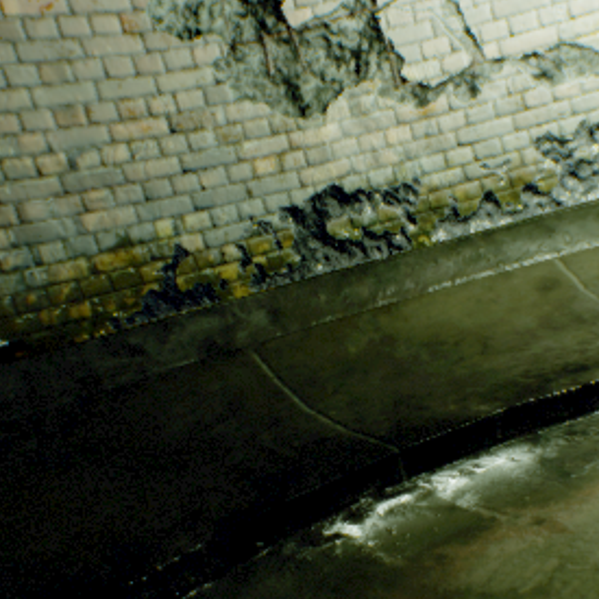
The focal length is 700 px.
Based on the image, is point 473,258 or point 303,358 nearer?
point 303,358

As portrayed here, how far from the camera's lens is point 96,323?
3.40 meters

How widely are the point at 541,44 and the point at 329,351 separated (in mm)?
1991

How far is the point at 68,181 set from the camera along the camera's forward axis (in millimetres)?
3415

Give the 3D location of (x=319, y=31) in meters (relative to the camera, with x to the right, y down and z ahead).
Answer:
(0.13, -1.32, 3.82)

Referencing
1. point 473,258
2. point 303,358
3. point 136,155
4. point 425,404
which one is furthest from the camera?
point 473,258

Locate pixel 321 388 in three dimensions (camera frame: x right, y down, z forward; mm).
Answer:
(105, 408, 3078)

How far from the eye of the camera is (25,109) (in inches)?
133

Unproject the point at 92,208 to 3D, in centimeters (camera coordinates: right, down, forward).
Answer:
(-93, -39, 345)

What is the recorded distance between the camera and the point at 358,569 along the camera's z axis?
1686 millimetres

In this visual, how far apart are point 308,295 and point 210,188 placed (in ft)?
2.33

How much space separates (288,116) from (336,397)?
1.58 metres

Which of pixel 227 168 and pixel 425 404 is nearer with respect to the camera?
pixel 425 404

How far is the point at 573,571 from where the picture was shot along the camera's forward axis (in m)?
1.36

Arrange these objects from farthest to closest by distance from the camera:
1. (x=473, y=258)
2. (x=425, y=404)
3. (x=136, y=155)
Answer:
(x=473, y=258) > (x=136, y=155) > (x=425, y=404)

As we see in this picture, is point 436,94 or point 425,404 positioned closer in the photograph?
point 425,404

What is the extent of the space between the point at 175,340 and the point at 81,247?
585 millimetres

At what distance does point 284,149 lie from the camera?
149 inches

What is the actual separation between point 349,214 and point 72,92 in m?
1.41

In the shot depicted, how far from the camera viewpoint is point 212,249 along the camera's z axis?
368cm

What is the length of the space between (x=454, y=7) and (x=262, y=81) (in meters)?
1.07

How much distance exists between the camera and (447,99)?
3.88m

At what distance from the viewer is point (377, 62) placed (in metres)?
3.85
